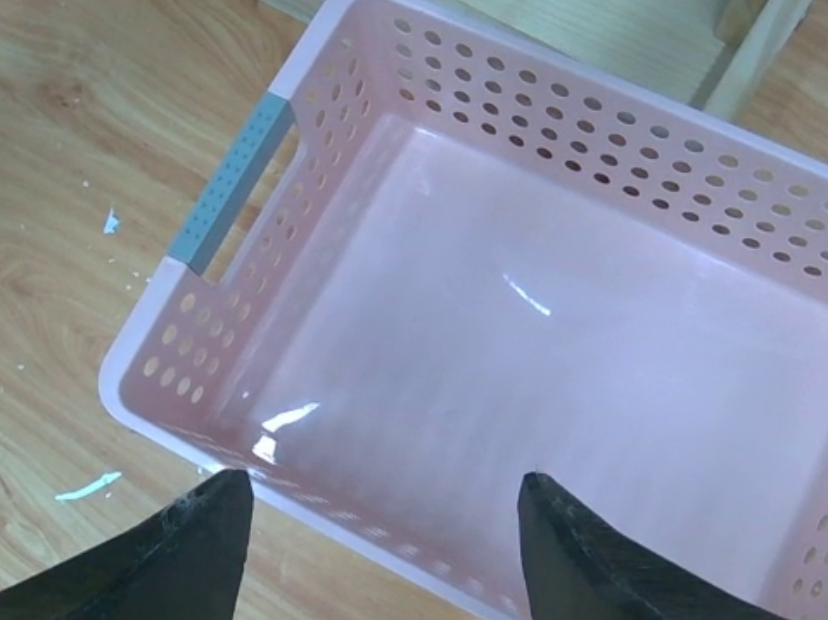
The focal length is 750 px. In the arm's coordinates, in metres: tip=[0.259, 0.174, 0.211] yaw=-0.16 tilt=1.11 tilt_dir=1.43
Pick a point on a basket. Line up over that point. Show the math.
Basket: at (555, 284)
Where the gripper would land: (425, 540)
Offset right in the image ≈ 0.064 m
Offset up in the image ≈ 0.123 m
Image right, in the arm's axes = (cos(yaw), sin(yaw)) = (cos(-0.16), sin(-0.16)) = (0.987, -0.159)
Image up, in the arm's axes = (-sin(yaw), cos(yaw)) = (0.159, 0.987)
Move = offset right · image right + offset up · image up = 0.064 · (0.987, -0.159) + 0.123 · (0.159, 0.987) = (0.083, 0.111) m
Goal = tip + move = (0.259, 0.174) + (0.083, 0.111) = (0.342, 0.285) m
Distance to move = √(0.083² + 0.111²) = 0.139 m
Lined up before moving (within 0.02 m)? 0.139 ≥ 0.02, so no
